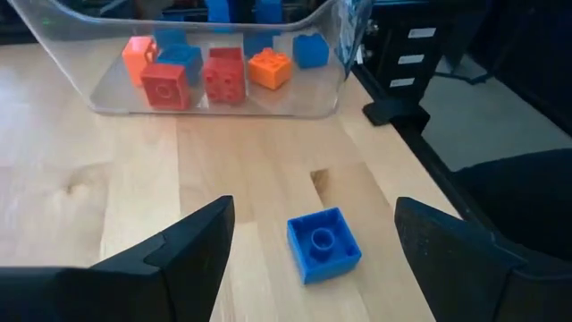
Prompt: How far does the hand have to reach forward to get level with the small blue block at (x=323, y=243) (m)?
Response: Around 0.043 m

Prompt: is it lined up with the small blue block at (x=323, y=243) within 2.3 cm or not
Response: No

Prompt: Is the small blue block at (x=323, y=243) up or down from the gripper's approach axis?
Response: Down

